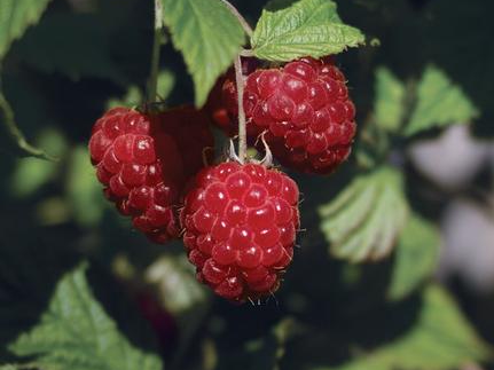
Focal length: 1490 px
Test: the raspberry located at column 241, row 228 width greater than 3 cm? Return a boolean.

false

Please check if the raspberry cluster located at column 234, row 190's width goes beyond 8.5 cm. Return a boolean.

false

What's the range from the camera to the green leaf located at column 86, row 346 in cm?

about 28.4 cm

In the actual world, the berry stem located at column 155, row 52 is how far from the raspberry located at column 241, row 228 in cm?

about 3.2 cm

